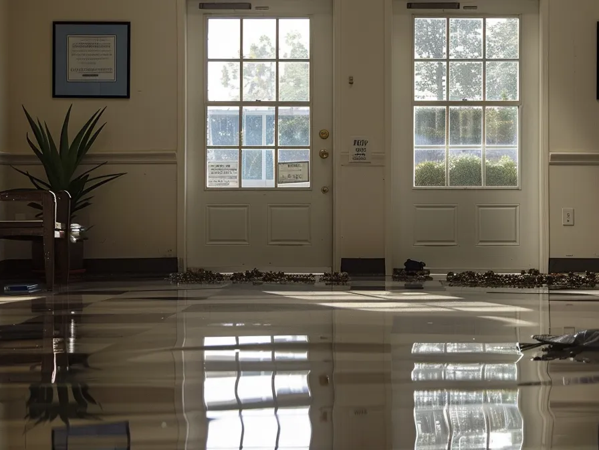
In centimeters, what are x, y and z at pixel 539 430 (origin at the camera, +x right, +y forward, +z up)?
(50, 188, -43)

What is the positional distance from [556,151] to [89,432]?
17.1 ft

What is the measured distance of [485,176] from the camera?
666 cm

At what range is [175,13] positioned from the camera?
660 cm

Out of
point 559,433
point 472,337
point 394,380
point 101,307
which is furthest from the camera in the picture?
point 101,307

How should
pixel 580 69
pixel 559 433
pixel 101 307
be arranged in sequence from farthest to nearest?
pixel 580 69 > pixel 101 307 > pixel 559 433

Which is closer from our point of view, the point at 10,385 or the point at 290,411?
the point at 290,411

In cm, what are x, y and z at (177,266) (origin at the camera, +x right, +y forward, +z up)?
(-88, 665, -30)

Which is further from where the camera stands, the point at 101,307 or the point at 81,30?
the point at 81,30

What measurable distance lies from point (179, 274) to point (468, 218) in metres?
2.14

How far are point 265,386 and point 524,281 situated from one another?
3557 millimetres

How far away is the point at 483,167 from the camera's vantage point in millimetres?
6664

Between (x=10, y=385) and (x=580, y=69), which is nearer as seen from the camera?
(x=10, y=385)

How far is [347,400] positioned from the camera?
7.28ft

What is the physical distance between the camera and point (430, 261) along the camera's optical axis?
6.70m

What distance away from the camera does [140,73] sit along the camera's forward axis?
6.64m

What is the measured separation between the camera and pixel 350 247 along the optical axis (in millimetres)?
6595

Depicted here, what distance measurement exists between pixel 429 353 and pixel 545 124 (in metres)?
3.96

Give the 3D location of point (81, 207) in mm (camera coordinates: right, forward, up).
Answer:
(-1515, 6449, 119)

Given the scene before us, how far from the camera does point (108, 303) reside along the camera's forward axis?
463 cm

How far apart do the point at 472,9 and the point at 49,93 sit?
3135 millimetres

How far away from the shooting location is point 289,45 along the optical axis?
6.71 meters

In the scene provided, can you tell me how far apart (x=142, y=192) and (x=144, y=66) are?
90cm
